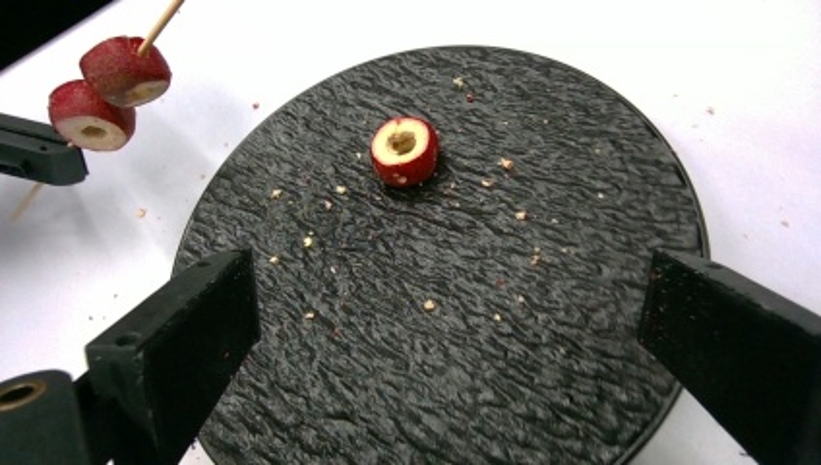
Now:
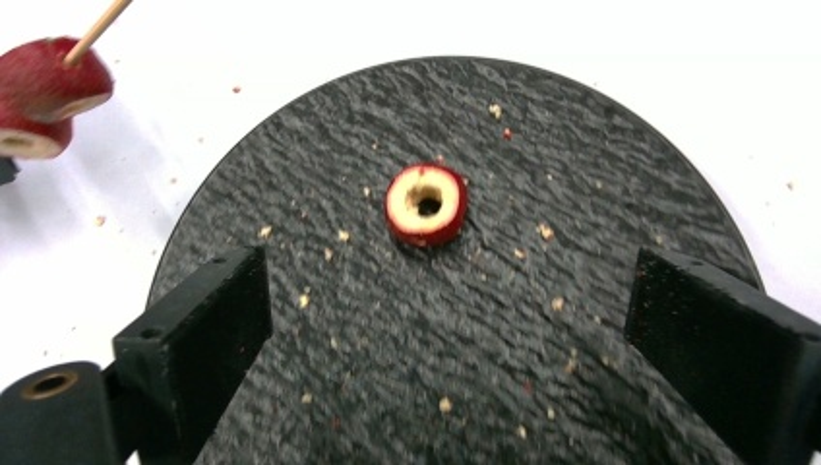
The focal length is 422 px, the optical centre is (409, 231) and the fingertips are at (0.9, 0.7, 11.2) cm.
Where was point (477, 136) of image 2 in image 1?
[445, 104]
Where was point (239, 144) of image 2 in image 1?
[254, 130]
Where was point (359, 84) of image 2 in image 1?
[350, 77]
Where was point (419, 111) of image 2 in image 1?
[398, 92]
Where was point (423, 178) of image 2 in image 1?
[399, 126]
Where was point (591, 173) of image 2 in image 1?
[538, 114]
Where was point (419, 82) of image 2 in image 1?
[397, 71]
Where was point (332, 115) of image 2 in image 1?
[329, 103]
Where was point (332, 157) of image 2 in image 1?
[330, 134]
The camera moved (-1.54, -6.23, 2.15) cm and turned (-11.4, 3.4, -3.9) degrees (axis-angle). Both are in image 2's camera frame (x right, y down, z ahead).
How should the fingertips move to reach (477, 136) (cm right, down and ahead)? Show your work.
Match in image 1: (445, 104)
Lens distortion: small
Corrected for the turn = (445, 104) rotated by (11.4, -3.4, 3.9) degrees = (434, 8)
Shift in y = 8 - 136 = -128 px
Pixels from centre = 8 - 231 = -223 px
Depth = (focal length · move down - pixels from centre · move ahead) / shift = (422 · (-6.23) - (-223) · 2.15) / (-128) = (-2629.06 - (-479.45)) / (-128) = -2149.61 / (-128) = 16.8 cm
Right of the camera = (x - centre x) · depth / focal length = (477 - 409) · 16.8 / 422 = 2.7 cm
Down from the camera = (y - centre y) · depth / focal length = (136 - 231) · 16.8 / 422 = -3.8 cm
From the fingertips = (right, down, depth) - fingertips = (2.7, -3.8, 16.8) - (0.9, 0.7, 11.2) = (1.8, -4.5, 5.6) cm
Between the fingers? no
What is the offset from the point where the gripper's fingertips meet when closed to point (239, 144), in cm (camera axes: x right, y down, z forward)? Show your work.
Match in image 1: (254, 130)
Lens distortion: small
Corrected for the turn = (254, 130) rotated by (11.4, -3.4, 3.9) degrees = (223, 19)
Shift in y = 19 - 144 = -125 px
Pixels from centre = 19 - 231 = -212 px
Depth = (focal length · move down - pixels from centre · move ahead) / shift = (422 · (-6.23) - (-212) · 2.15) / (-125) = (-2629.06 - (-455.8)) / (-125) = -2173.26 / (-125) = 17.4 cm
Right of the camera = (x - centre x) · depth / focal length = (239 - 409) · 17.4 / 422 = -7.0 cm
Down from the camera = (y - centre y) · depth / focal length = (144 - 231) · 17.4 / 422 = -3.6 cm
From the fingertips = (right, down, depth) - fingertips = (-7.0, -3.6, 17.4) - (0.9, 0.7, 11.2) = (-7.9, -4.3, 6.2) cm
Between the fingers? no
